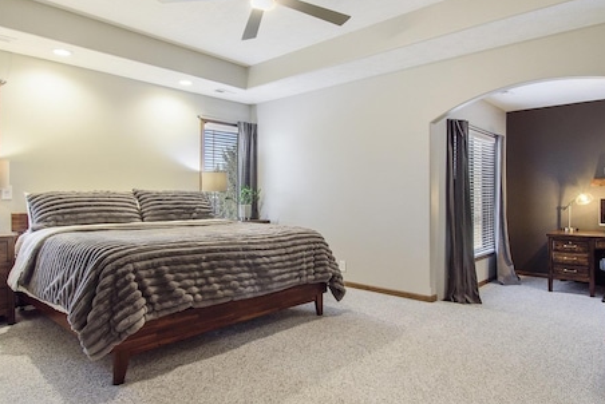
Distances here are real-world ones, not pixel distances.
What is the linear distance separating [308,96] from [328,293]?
2.45m

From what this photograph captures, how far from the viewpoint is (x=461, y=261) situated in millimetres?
4333

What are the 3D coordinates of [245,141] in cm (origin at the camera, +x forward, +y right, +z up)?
(571, -79, 84)

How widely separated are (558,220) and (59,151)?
617 centimetres

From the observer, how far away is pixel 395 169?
4433 mm

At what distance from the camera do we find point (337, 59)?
4147 millimetres

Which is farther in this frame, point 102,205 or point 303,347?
point 102,205

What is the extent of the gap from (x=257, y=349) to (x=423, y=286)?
81.9 inches

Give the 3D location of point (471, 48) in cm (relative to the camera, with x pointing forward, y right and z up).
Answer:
(376, 152, 138)

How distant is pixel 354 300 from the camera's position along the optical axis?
422cm

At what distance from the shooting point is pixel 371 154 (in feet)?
15.2

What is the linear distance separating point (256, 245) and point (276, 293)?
454 millimetres

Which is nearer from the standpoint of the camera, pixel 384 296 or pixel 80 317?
pixel 80 317

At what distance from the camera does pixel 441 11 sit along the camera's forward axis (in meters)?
3.43

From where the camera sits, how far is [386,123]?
452 centimetres

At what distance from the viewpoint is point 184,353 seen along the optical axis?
9.10ft

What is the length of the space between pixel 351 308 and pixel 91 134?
3.20m

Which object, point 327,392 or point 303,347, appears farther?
point 303,347

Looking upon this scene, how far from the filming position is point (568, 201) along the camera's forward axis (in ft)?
18.4

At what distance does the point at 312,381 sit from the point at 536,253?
477 cm

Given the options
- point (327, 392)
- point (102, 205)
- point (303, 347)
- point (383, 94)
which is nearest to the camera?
point (327, 392)

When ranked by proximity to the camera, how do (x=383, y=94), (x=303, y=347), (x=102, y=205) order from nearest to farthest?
(x=303, y=347) → (x=102, y=205) → (x=383, y=94)

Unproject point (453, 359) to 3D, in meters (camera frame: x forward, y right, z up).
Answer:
(2.76, 0.99, -1.04)
